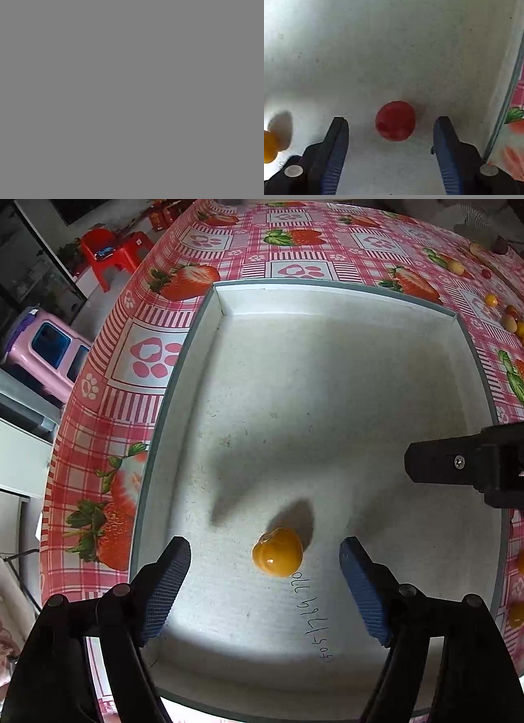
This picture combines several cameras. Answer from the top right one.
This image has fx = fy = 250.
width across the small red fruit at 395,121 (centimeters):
2.2
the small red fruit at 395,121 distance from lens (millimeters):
127
